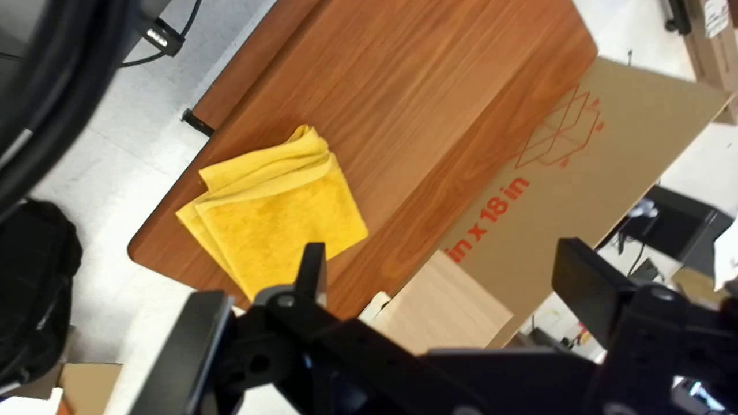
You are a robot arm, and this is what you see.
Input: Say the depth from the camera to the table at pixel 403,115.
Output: approx. 20.0 in
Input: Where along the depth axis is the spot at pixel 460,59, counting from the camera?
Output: approx. 20.1 in
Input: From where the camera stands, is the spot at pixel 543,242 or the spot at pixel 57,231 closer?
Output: the spot at pixel 543,242
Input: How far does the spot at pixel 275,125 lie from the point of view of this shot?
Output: approx. 18.1 in
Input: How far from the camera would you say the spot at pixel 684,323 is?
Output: approx. 4.2 in
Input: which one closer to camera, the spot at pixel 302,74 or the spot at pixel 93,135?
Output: the spot at pixel 302,74
